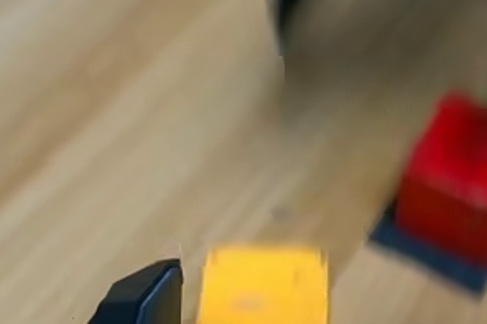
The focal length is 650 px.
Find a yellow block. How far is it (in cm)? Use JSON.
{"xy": [264, 296], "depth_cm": 20.6}
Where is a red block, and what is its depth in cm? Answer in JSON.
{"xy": [473, 165], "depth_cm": 22.9}
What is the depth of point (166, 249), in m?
0.261
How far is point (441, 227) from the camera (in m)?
0.243
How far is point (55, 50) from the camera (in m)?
0.319
